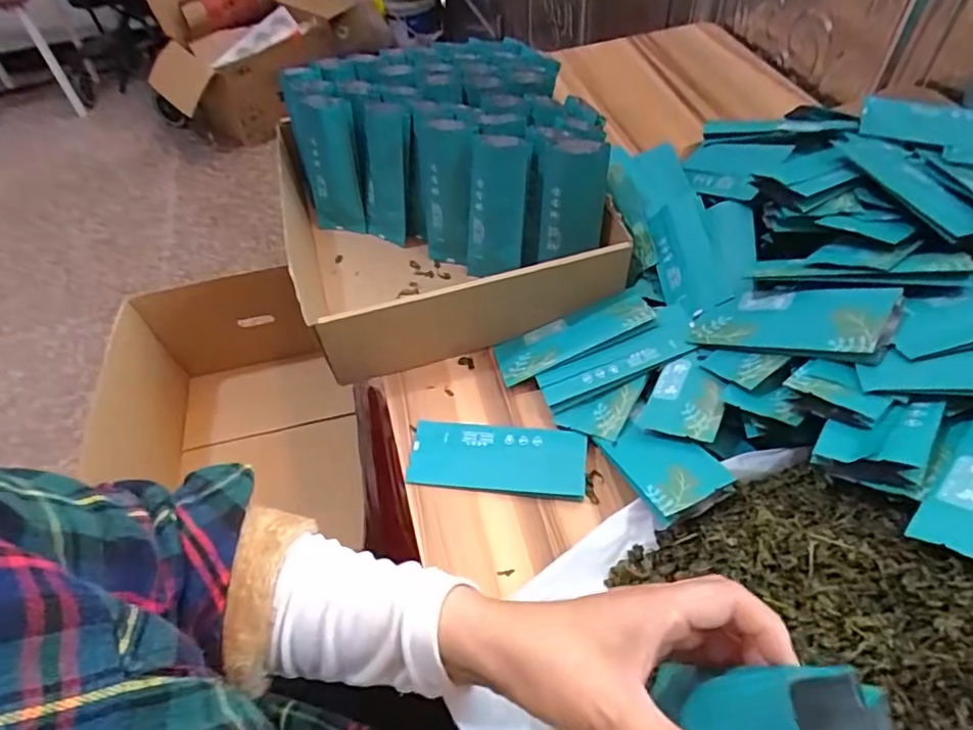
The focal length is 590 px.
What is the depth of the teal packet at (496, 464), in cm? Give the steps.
Edge pixels: (410, 451), (586, 466)
True size ≈ 13.6 cm
Size in the image = √((586 − 410)² + (466 − 451)²) = 177 px
Distance from the camera = focal length × true size ÷ size in the image = 590 × 13.6 ÷ 177 = 45.3 cm
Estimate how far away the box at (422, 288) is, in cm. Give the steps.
Edge pixels: (284, 240), (630, 240)
True size ≈ 32.8 cm
Size in the image = 630 − 284 = 346 px
Distance from the camera = focal length × true size ÷ size in the image = 590 × 32.8 ÷ 346 = 55.9 cm
